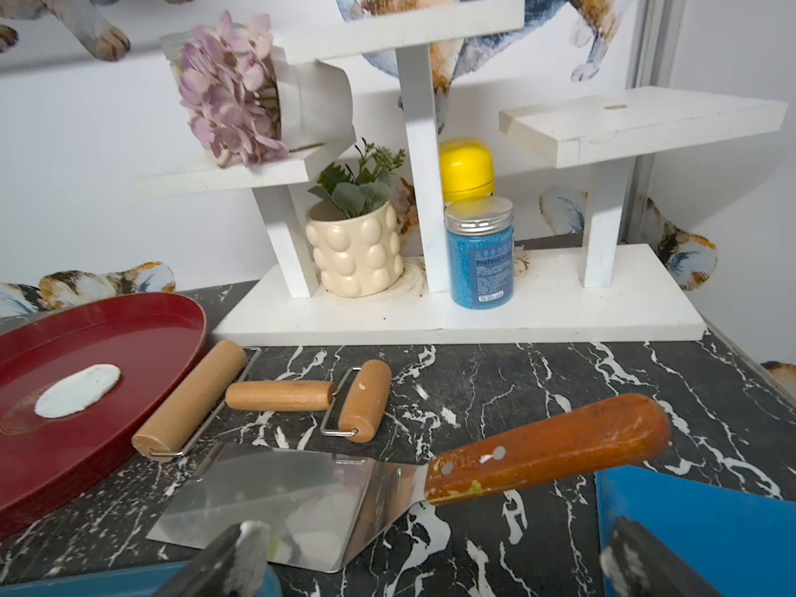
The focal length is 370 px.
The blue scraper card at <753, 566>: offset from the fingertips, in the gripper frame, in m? In the end effector's own frame, reaching the blue scraper card at <753, 566> takes a move of 0.149 m to the right, 0.084 m down and 0.048 m forward.
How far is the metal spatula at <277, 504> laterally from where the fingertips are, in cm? 10.6 cm to the left to line up with the metal spatula at <277, 504>.
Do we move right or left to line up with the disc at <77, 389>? I'd say left.
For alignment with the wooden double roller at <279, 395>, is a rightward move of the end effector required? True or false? False
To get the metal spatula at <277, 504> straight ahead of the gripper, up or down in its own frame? For pointing at the metal spatula at <277, 504>, the required vertical shift in the gripper frame is down.
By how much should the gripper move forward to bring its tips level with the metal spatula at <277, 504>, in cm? Around 10.7 cm forward.
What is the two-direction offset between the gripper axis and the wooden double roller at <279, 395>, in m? The alignment correction needed for the wooden double roller at <279, 395> in the tool frame is 0.124 m to the left and 0.086 m down.
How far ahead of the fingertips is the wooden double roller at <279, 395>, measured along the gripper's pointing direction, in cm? It's 17.5 cm.
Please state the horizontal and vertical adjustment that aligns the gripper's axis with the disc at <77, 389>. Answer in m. Aligning the claw with the disc at <77, 389> in the end effector's frame takes 0.350 m to the left and 0.121 m down.
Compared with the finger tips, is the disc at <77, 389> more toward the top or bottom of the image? The disc at <77, 389> is nearer the top of the image than the finger tips.
